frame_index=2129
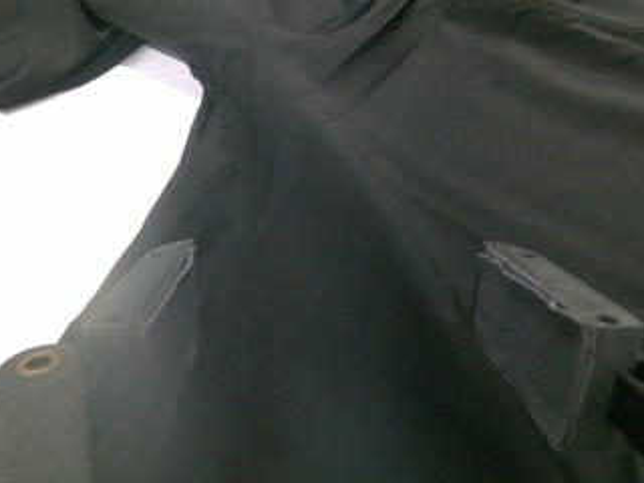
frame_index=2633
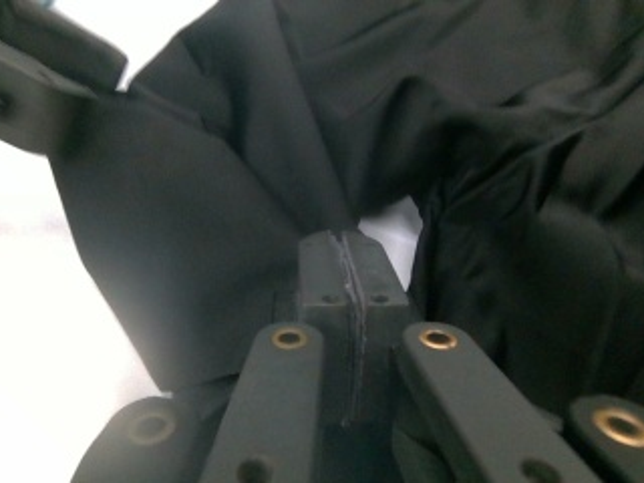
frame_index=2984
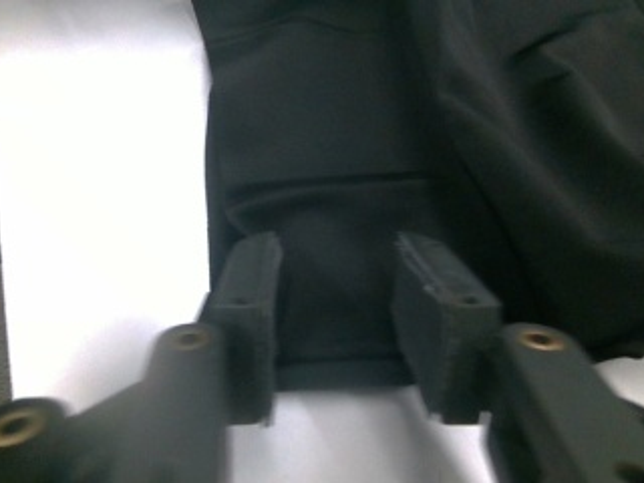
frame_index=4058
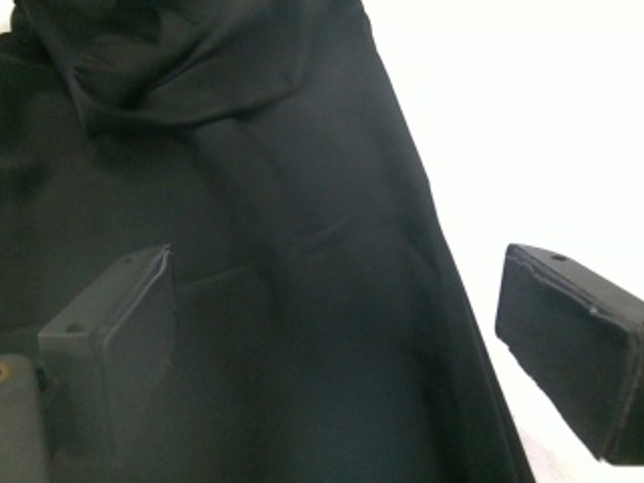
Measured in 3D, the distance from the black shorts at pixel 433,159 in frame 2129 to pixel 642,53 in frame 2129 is 121 mm.
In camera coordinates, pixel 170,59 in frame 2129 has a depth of 217 mm.
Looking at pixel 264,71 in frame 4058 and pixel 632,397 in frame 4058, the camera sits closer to pixel 632,397 in frame 4058.
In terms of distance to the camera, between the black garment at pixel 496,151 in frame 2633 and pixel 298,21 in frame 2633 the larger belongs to pixel 298,21 in frame 2633.
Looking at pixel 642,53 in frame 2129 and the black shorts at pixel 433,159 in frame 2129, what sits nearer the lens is the black shorts at pixel 433,159 in frame 2129.
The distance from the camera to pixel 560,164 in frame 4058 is 178 mm.
